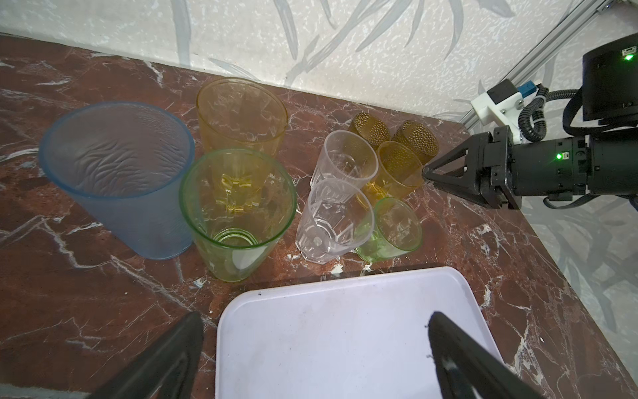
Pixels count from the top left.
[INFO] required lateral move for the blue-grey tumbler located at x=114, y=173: left
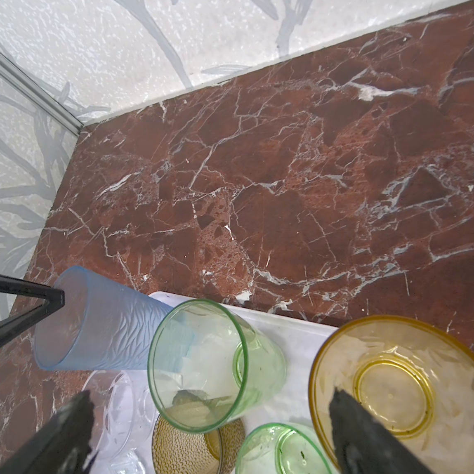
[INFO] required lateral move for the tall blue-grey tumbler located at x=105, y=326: left
